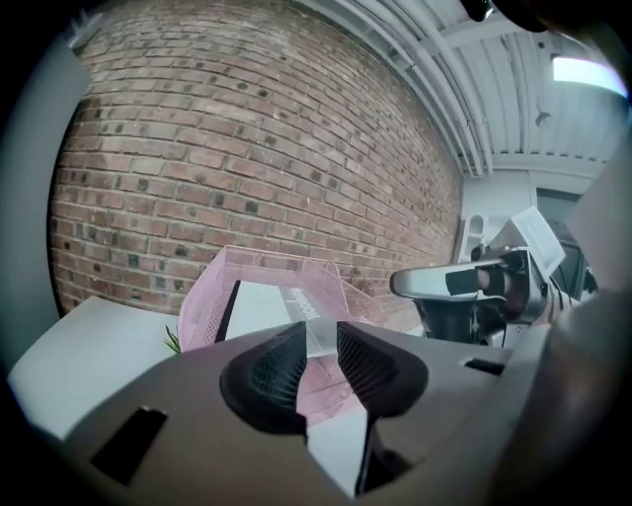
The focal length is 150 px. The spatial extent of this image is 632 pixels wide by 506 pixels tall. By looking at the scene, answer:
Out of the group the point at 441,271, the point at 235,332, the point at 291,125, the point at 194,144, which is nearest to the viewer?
the point at 441,271

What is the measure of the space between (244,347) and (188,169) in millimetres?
512

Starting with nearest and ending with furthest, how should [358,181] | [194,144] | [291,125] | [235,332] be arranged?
[235,332]
[194,144]
[291,125]
[358,181]

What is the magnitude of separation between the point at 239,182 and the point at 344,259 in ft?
1.674

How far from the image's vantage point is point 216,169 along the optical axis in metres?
0.363

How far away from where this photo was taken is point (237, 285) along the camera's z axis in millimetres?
251

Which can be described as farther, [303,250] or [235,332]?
[303,250]

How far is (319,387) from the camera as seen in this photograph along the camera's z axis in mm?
222

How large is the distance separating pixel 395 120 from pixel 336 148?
0.571m

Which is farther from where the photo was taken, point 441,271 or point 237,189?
point 237,189

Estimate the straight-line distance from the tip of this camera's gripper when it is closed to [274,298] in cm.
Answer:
15.8

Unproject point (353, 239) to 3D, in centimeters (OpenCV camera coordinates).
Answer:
(16.2, -5.1, 66.8)

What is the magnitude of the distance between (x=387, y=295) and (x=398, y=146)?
937 mm

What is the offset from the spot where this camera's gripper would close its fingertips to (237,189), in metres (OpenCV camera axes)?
(-0.254, -0.243, 0.296)

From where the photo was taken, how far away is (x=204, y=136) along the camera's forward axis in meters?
0.317

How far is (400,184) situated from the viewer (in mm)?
774

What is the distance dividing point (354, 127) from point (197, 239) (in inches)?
30.08

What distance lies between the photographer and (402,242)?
88.5cm

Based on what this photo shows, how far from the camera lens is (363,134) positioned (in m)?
0.585

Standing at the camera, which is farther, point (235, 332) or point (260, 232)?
point (260, 232)

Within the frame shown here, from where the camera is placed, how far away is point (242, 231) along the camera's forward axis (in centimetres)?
44.1

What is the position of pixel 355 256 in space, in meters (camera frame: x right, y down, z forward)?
(0.183, 0.027, 0.698)

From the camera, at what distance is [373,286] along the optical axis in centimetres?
81.8

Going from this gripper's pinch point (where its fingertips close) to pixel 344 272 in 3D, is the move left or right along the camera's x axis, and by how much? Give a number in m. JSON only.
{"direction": "right", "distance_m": 0.115}

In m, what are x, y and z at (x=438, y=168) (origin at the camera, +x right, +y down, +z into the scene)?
(1.116, -0.760, 1.042)

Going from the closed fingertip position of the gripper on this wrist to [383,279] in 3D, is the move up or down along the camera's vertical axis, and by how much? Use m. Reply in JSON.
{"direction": "down", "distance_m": 0.119}

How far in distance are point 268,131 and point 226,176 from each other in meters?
0.204
